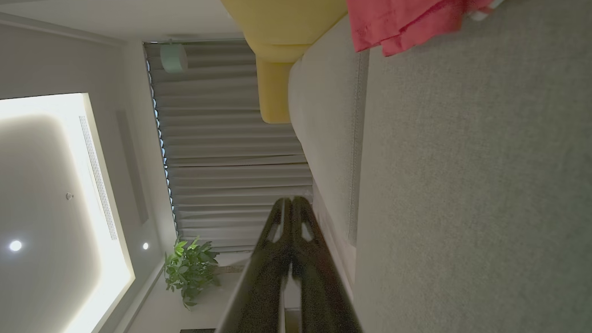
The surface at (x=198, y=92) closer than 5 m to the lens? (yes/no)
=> yes
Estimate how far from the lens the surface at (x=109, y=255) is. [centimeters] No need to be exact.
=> Around 308 cm.
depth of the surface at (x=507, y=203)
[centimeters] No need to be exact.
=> Around 14 cm.
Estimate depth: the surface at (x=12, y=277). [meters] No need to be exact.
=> The surface at (x=12, y=277) sits about 1.93 m away.
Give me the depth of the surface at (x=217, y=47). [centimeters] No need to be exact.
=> Maybe 342 cm.
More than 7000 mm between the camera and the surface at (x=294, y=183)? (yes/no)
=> no
